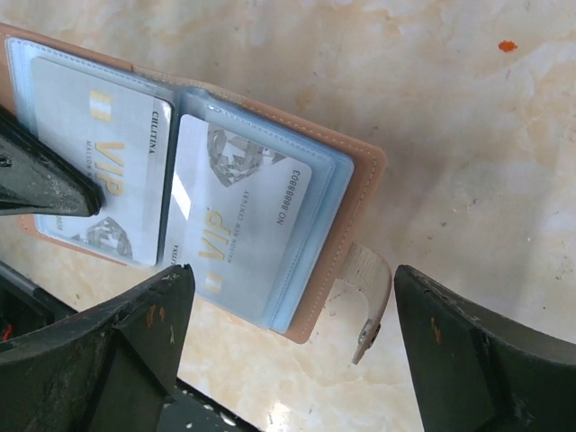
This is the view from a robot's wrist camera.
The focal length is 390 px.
In three-dimensional space, how far apart are the spot at 269,208 and the spot at 230,390? Round it.
7 in
I need to know which is nearer the camera, the spot at 49,410 or the spot at 383,160.
the spot at 49,410
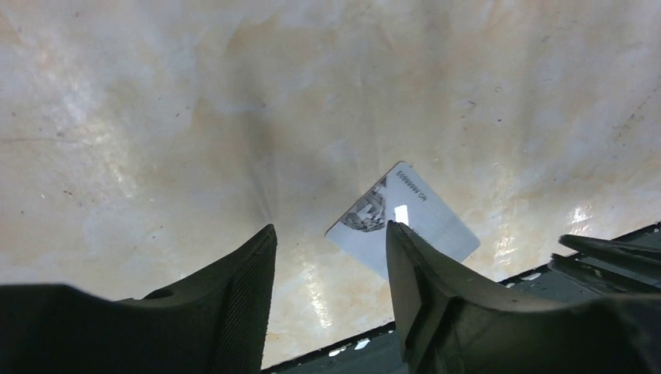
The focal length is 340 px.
In three-dimensional space, how far apart are the spot at 235,33 and the spot at 175,160? Round it.
2 in
I need to know which is nearer the camera, the spot at 175,160 or the spot at 372,247.
the spot at 175,160
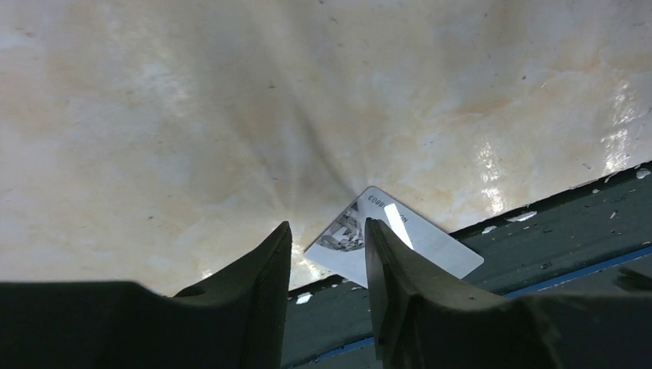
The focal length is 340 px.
In three-dimensional space, how far apart are the spot at 53,151 and the spot at 263,291? Round it.
4 in
I need to know which is nearer the camera, the spot at 255,114 or the spot at 456,192.
the spot at 255,114
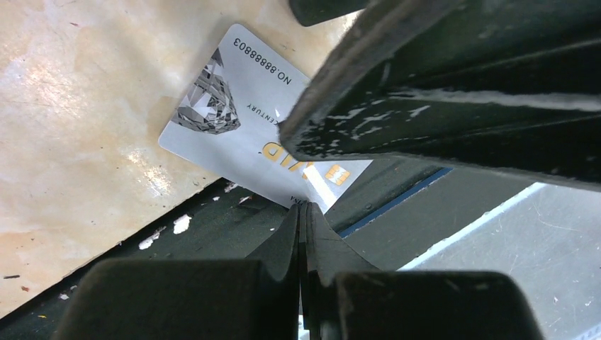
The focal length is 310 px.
In three-dimensional space, how far apart are the spot at 423,15 and the spot at 159,55? Round it.
4 in
I need to know which is nearer the camera, the spot at 555,217 or the spot at 423,15.
the spot at 423,15
